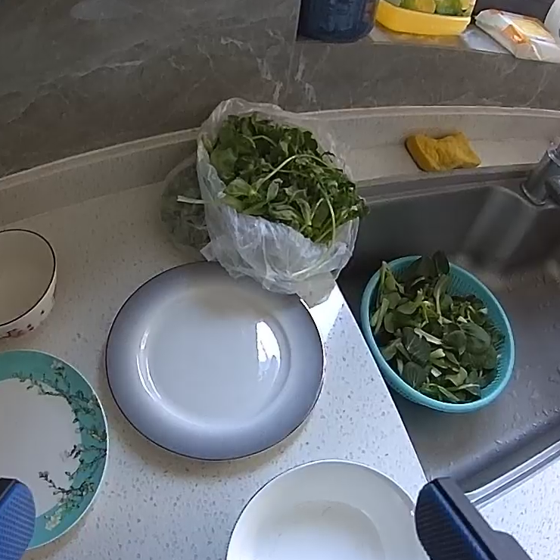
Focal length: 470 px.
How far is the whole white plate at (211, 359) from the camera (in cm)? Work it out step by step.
True size ≈ 20.4 cm
Edge pixels: (112, 325), (313, 405)
Size in pixels = √((313 - 112)² + (405 - 325)²) = 216 px
Distance from the camera = focal length × true size / size in pixels = 470 × 20.4 / 216 = 44.4 cm
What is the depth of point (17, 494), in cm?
10.4
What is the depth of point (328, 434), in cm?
41.2
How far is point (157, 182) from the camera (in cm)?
53.6
